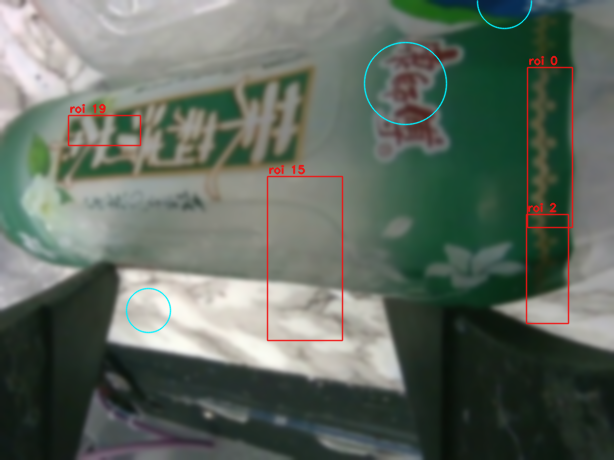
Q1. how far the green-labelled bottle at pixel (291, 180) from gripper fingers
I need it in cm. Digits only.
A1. 6.8

